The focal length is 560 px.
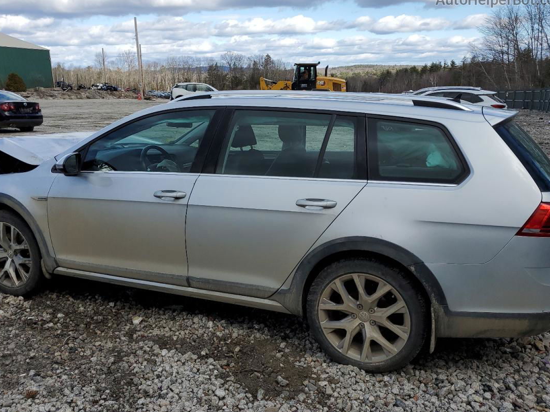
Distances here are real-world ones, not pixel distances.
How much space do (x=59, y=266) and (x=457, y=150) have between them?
3095 millimetres

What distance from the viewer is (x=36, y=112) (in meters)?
19.4

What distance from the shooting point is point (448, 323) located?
3.20m

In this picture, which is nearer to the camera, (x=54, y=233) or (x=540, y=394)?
(x=540, y=394)

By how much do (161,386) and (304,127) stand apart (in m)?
1.86

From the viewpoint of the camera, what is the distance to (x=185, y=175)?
383 centimetres

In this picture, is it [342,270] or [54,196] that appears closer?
[342,270]

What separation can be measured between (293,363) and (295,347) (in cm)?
21

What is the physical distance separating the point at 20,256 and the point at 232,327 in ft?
6.21

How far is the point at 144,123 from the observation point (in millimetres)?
4129

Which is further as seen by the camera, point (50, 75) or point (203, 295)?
point (50, 75)

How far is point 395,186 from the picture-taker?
3.23 meters

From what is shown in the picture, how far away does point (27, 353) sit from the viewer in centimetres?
374

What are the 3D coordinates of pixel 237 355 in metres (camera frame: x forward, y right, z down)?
(3.74, -0.25, 1.00)

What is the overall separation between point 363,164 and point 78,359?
2239 mm

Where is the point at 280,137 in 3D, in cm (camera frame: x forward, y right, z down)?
(375, 4, -46)

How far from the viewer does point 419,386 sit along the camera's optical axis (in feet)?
11.0

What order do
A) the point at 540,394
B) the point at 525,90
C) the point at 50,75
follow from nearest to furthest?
the point at 540,394 < the point at 525,90 < the point at 50,75

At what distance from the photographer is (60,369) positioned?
11.6ft

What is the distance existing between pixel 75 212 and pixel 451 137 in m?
2.72

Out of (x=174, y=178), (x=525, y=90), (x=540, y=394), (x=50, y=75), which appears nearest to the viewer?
(x=540, y=394)

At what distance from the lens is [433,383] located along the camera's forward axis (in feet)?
11.1

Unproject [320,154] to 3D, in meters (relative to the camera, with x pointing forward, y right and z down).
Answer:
(3.52, 0.29, -0.33)
